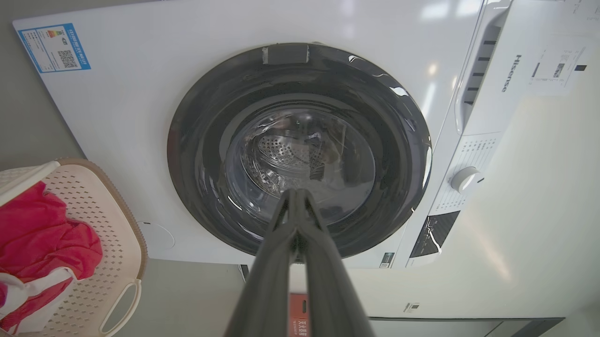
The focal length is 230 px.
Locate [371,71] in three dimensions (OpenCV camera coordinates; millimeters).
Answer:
(123, -178, 382)

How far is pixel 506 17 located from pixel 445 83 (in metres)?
0.129

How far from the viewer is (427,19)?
354 mm

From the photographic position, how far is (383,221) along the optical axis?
0.537 metres

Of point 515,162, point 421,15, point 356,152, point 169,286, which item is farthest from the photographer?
point 169,286

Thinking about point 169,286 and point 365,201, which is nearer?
point 365,201

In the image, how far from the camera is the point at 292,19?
1.187 feet

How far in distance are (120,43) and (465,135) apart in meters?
0.682

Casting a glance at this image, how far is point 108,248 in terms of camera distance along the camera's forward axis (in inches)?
19.31

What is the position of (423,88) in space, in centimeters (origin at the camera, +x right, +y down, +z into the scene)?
(23.1, -16.4, 41.4)

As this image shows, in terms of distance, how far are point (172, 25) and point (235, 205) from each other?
381 mm

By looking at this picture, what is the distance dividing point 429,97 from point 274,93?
28.8 cm

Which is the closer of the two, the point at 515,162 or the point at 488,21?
the point at 488,21

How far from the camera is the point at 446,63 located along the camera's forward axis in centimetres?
39.0

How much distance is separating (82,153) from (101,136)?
3.27 inches

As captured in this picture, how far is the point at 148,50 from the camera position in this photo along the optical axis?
1.300ft

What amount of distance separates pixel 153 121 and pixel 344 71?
0.386 metres

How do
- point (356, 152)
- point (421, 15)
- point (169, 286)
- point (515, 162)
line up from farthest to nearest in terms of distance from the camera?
point (169, 286), point (515, 162), point (356, 152), point (421, 15)

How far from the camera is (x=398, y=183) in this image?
0.488m

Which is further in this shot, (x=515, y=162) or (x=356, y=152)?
(x=515, y=162)

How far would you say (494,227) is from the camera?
753 mm

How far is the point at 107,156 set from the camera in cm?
51.1

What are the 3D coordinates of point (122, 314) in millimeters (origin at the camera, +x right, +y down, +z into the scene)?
(-354, 277, 445)
